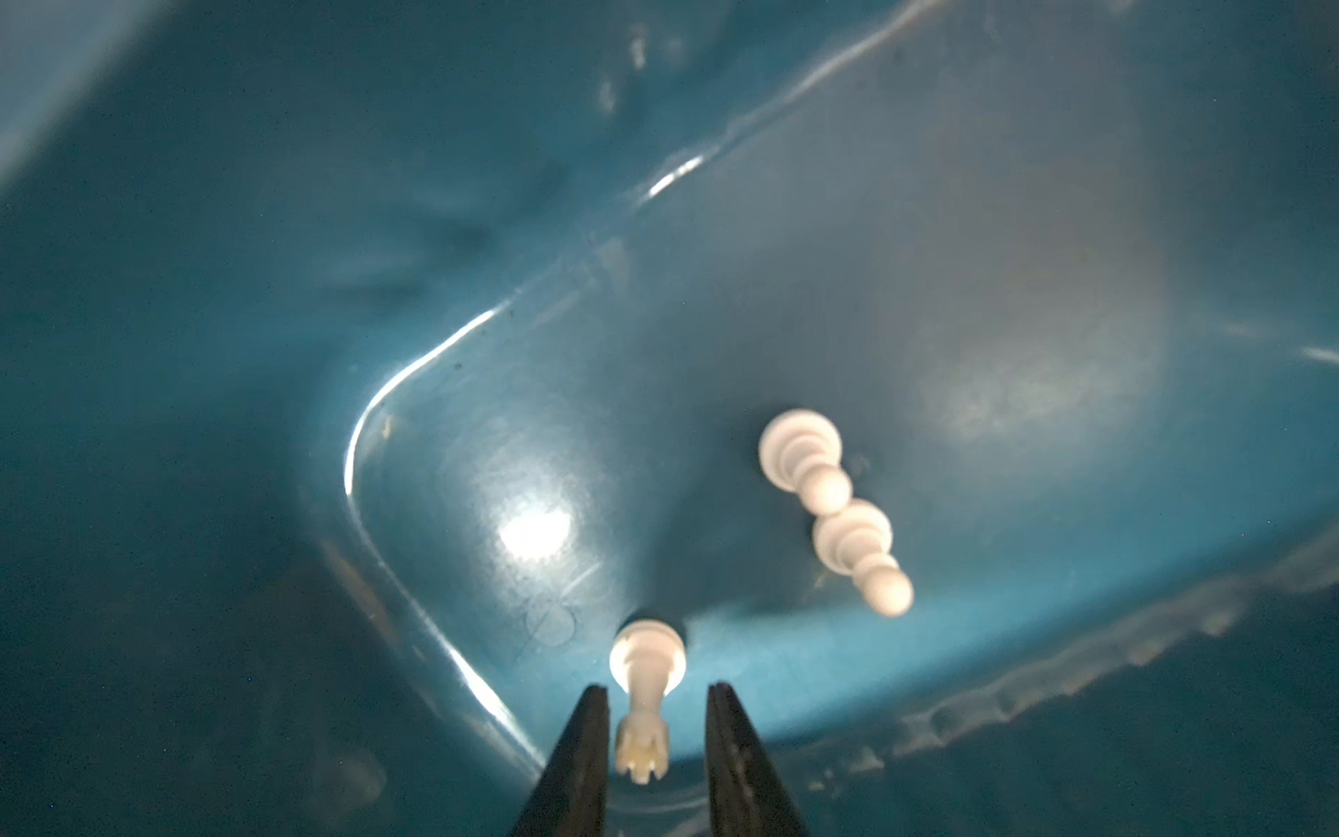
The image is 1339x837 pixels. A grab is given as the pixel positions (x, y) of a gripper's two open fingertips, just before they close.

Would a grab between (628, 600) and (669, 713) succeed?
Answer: Yes

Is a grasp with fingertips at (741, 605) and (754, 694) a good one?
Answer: No

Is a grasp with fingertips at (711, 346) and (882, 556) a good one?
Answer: No

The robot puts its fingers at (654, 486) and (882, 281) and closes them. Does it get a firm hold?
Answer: No

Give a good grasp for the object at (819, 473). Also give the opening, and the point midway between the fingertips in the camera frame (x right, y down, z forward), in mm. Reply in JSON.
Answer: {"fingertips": [[750, 499], [865, 407]], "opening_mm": 28, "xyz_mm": [29, 2, 92]}

